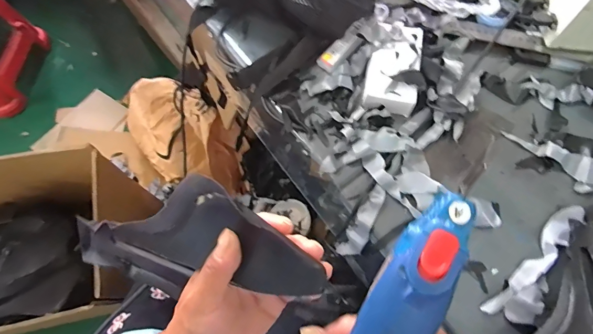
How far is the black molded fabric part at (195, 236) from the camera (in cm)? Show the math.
Opposite edges: (85, 261), (314, 258)
Actual span ≈ 17.9 cm
Apparent span = sqrt((314 - 85)^2 + (261 - 258)^2) = 229 px
Focal length ≈ 370 px
Depth = focal length * actual span / apparent span = 370 * 17.9 / 229 = 28.9 cm
